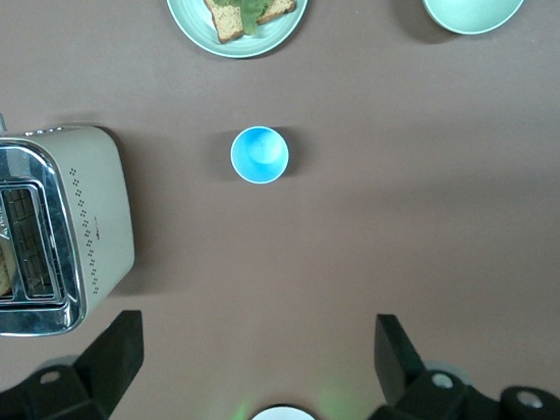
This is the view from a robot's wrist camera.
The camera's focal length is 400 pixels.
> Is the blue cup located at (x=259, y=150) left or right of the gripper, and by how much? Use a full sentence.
The lateral offset of the blue cup located at (x=259, y=150) from the gripper fingertips is 0.028 m left.
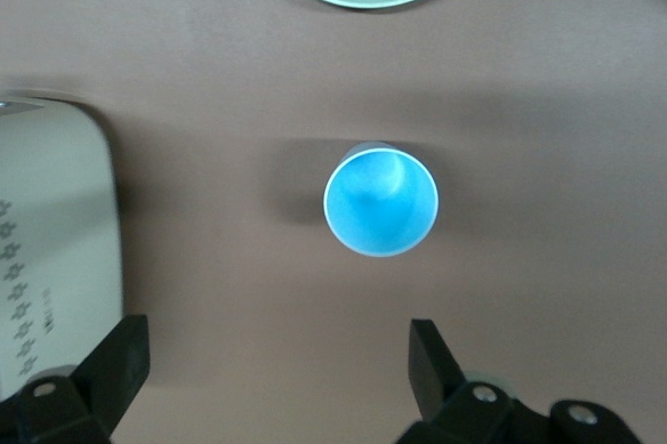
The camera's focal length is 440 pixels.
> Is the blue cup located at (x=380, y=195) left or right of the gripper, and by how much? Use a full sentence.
The lateral offset of the blue cup located at (x=380, y=195) from the gripper fingertips is 0.072 m right.
